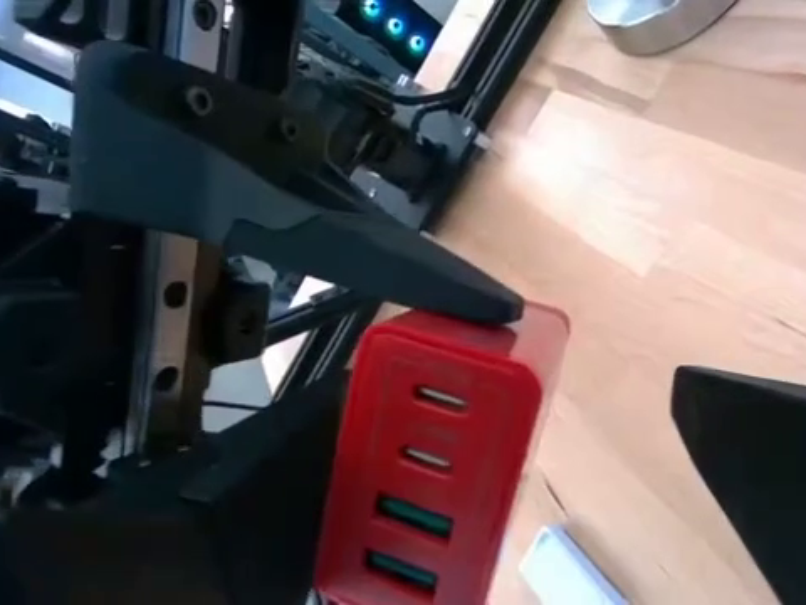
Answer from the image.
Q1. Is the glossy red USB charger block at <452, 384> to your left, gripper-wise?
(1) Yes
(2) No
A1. 1

